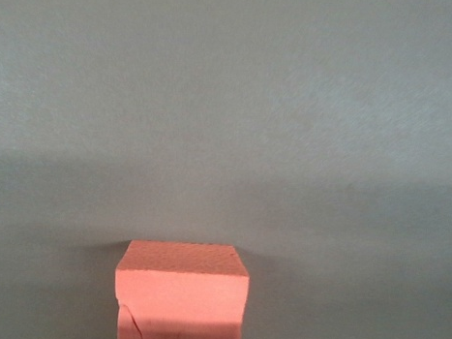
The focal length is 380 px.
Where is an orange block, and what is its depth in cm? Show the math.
Pixel: (182, 292)
Opposite edges: (118, 319), (241, 324)
Apparent size = √((241 - 118)² + (324 - 319)²) = 123 px
Actual size ≈ 5.6 cm
Depth = focal length × actual size / apparent size = 380 × 5.6 / 123 = 17.3 cm
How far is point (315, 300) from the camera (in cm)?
22.6
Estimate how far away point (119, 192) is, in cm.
21.1
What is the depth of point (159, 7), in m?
0.193
